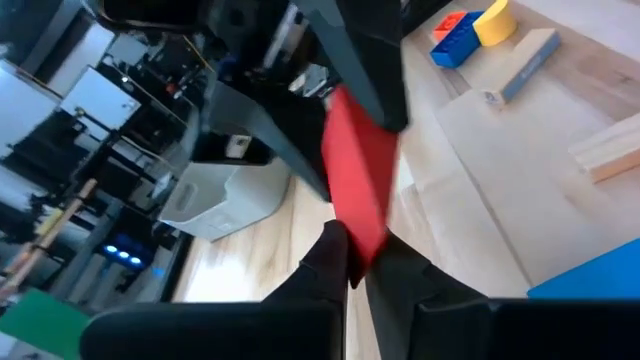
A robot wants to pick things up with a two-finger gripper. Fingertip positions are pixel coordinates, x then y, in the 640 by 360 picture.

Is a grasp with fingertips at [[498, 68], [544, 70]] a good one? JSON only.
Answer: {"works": true}

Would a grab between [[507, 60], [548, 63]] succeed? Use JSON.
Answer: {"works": true}

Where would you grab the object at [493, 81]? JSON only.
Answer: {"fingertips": [[484, 78], [565, 57]]}

